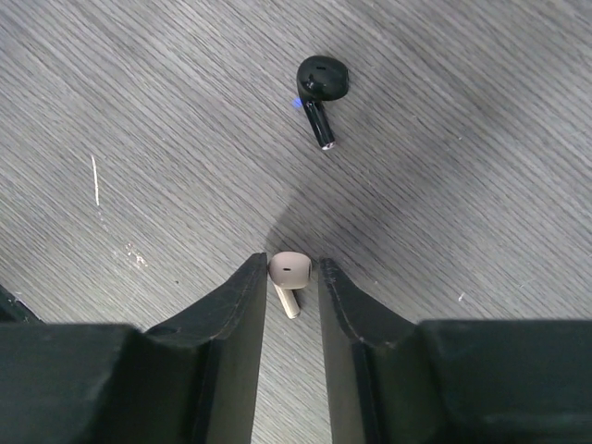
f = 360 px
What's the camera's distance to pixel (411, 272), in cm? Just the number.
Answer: 14.2
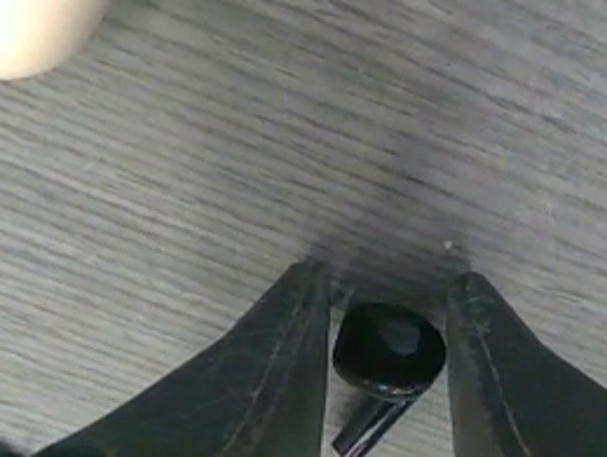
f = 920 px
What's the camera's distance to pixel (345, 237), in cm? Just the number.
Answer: 14.8
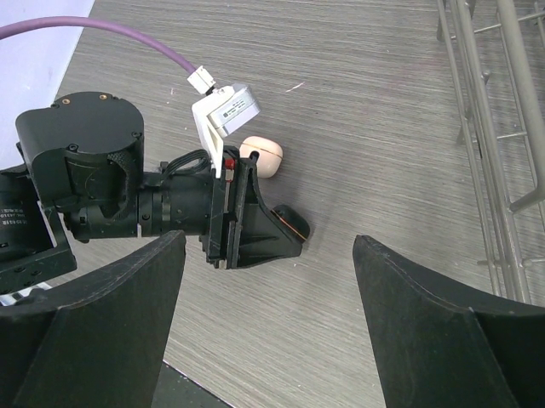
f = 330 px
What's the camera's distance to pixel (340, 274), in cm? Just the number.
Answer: 34.9
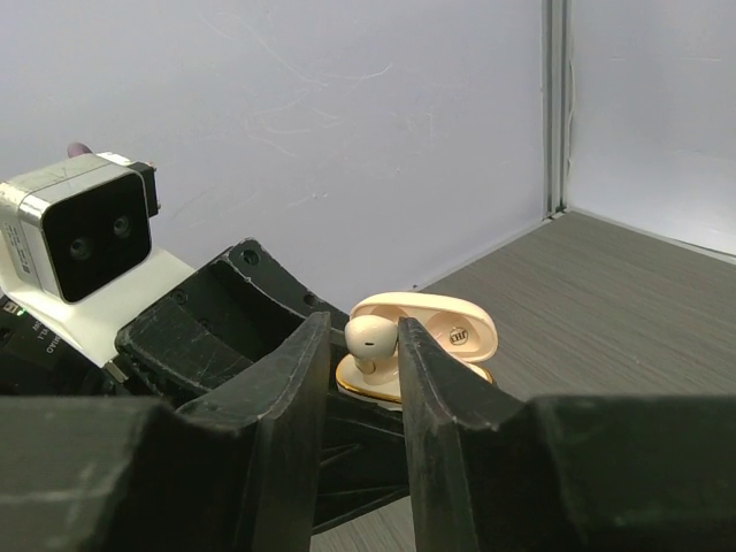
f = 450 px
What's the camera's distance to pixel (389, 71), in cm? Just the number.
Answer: 58.6
